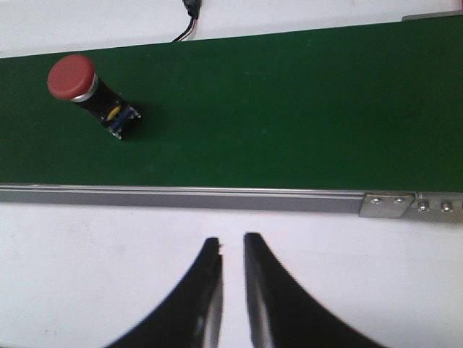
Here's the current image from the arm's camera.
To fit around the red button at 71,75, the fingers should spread 3.5 centimetres.
